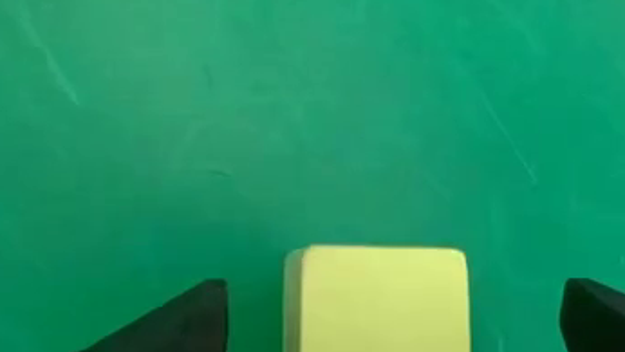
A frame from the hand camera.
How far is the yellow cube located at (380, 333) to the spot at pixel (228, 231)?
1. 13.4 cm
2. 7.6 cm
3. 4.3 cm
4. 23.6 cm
3. 4.3 cm
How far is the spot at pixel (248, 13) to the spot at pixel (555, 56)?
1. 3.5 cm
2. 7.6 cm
2. 7.6 cm
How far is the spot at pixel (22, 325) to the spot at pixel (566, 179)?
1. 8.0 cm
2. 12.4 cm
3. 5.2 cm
2. 12.4 cm
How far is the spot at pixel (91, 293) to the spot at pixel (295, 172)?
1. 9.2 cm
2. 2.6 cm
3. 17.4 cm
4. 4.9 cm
4. 4.9 cm
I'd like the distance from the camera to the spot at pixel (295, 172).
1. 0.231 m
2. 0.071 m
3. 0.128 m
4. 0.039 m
3. 0.128 m
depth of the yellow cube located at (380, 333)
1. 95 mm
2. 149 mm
1. 95 mm
